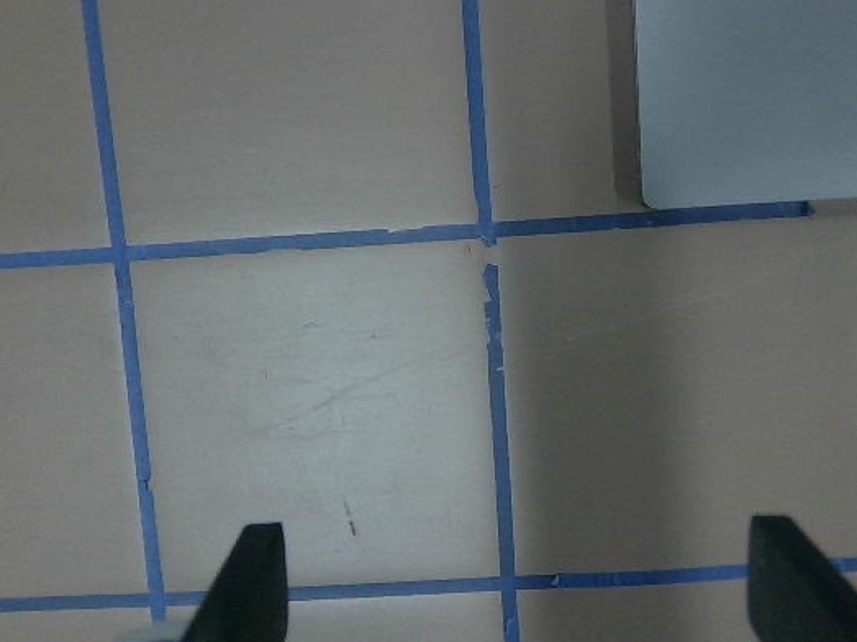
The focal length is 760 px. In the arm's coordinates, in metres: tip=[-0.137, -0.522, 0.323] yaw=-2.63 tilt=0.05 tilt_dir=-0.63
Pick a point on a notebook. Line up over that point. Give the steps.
Notebook: pixel (802, 31)
Spot straight below the gripper: (488, 317)
Offset right in the picture ≈ 0.195 m
Offset up in the picture ≈ 0.174 m
Picture right, in the arm's axes = (cos(yaw), sin(yaw)) = (cos(-2.63), sin(-2.63)) = (-0.872, -0.490)
Picture up, in the arm's axes = (-sin(yaw), cos(yaw)) = (0.490, -0.872)
Move = offset right × picture right + offset up × picture up = 0.195 × (-0.872, -0.490) + 0.174 × (0.490, -0.872) = (-0.085, -0.247) m
New position = tip + move = (-0.137, -0.522) + (-0.085, -0.247) = (-0.222, -0.769) m
Length of the move = √((-0.085)² + (-0.247)²) = 0.261 m
Lined up before moving (within 0.02 m)? 0.261 ≥ 0.02, so no
